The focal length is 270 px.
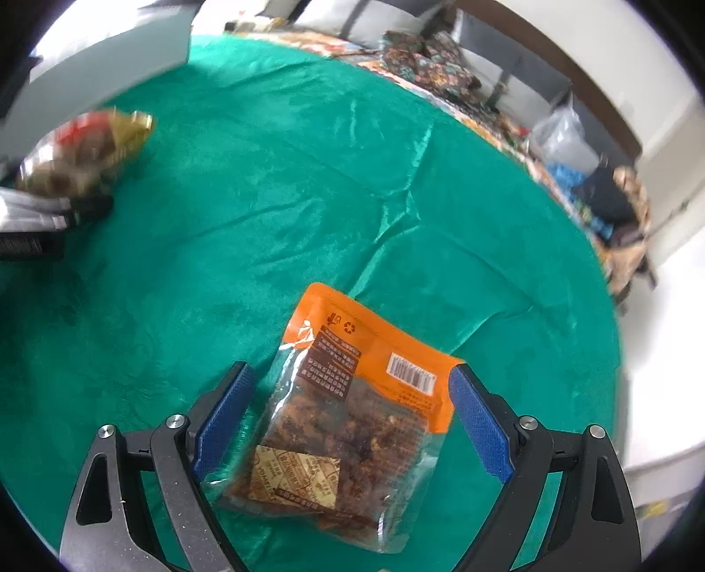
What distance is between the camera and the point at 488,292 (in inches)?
7.83

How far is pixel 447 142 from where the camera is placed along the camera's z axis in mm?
322

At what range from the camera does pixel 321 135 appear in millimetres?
229

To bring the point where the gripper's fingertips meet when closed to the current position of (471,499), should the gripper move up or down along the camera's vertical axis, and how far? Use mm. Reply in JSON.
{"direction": "down", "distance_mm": 90}

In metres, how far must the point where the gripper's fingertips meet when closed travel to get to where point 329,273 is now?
0.057

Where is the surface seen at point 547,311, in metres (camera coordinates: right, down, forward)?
(0.201, 0.021, 0.221)

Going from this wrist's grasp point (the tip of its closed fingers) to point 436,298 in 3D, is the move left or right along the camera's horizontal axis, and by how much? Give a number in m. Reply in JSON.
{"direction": "right", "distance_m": 0.059}

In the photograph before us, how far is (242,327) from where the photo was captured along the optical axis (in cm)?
12.7

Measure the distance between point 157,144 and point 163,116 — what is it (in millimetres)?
58

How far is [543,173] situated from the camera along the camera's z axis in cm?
77.8

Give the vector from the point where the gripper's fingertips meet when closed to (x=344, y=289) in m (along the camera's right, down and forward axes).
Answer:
(-0.003, -0.037, 0.027)

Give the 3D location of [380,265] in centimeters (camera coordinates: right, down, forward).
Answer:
(2.0, -1.7, 17.4)

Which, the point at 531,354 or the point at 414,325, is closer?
the point at 414,325

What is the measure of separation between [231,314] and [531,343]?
0.227m

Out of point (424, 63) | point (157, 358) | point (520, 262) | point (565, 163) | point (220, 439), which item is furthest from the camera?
point (565, 163)

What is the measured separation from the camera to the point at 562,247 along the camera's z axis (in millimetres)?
319

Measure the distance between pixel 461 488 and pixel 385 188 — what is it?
0.228 m

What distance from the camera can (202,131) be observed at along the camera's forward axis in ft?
0.608

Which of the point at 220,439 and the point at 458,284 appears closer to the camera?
the point at 220,439

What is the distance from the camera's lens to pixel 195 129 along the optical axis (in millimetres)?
184

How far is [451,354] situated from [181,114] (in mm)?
319

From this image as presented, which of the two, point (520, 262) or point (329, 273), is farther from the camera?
point (520, 262)

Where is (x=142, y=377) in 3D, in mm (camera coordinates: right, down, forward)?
(-98, 41, 97)

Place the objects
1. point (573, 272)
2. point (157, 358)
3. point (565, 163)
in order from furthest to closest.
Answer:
point (565, 163) > point (573, 272) > point (157, 358)

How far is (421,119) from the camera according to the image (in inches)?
13.28

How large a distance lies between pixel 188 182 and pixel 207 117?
10.4 centimetres

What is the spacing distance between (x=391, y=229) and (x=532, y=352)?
6.17 inches
